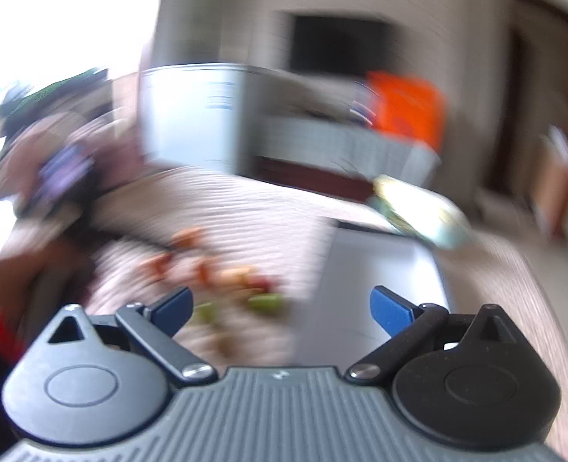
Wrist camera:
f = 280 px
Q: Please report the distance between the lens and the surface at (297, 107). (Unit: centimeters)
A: 223.6 cm
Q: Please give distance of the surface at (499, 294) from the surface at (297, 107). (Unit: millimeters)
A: 2200 mm
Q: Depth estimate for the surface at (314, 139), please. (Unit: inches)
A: 73.7 in
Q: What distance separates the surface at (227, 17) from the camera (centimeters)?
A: 207.0 cm
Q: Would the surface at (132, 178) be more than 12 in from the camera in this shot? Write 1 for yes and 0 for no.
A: 1
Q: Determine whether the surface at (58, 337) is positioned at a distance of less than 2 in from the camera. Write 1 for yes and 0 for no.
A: 0
